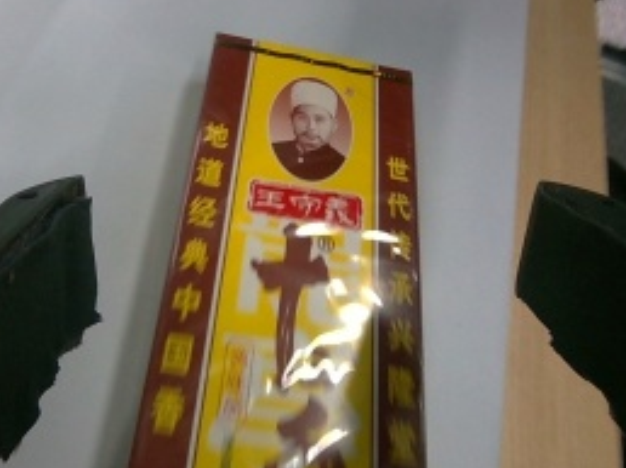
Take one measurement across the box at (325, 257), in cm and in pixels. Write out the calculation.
Actual span ≈ 5.8 cm
Edge pixels: (173, 257), (418, 257)
Apparent span = 418 − 173 = 245 px
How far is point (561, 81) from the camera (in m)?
0.218
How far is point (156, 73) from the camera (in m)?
0.171
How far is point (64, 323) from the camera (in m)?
0.084
